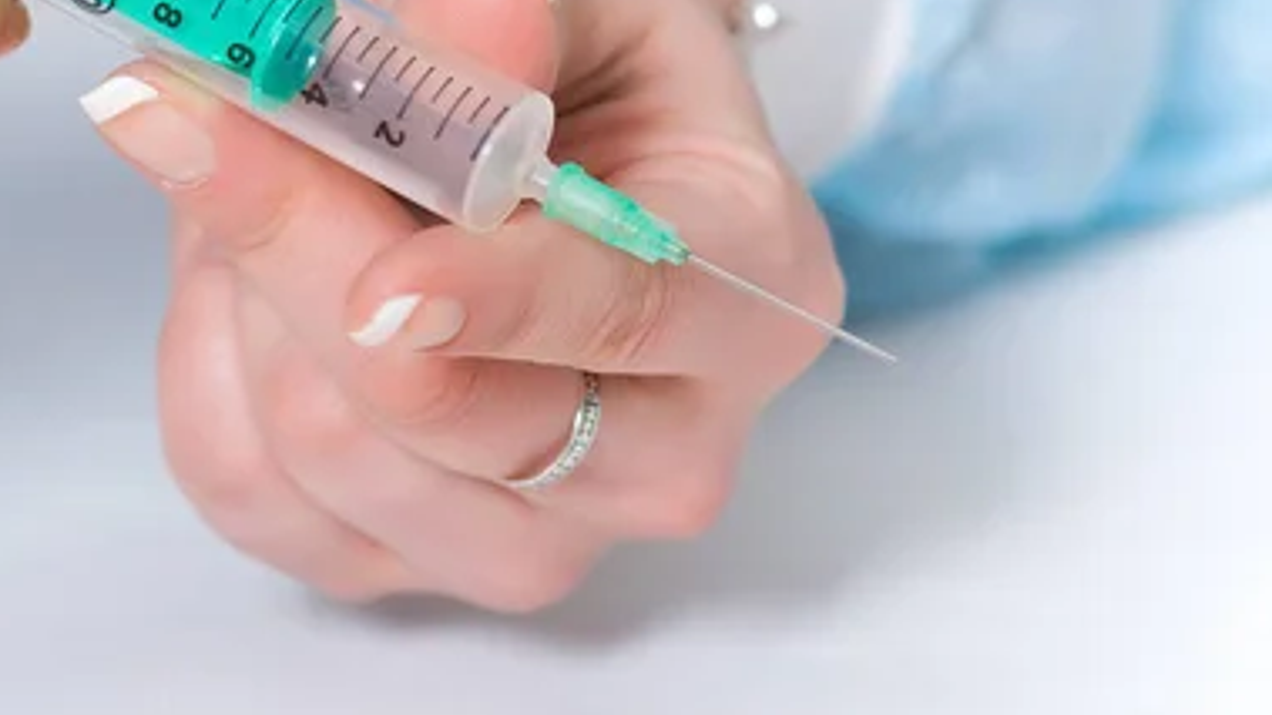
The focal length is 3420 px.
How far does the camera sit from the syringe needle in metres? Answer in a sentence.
The syringe needle sits about 0.394 meters away.
